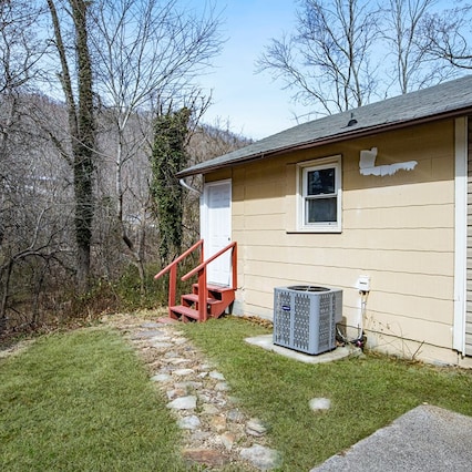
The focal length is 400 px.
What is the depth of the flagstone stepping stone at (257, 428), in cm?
283.4
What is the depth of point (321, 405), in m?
3.195
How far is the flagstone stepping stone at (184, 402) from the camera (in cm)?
327.1
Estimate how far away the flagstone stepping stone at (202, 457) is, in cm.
247.9
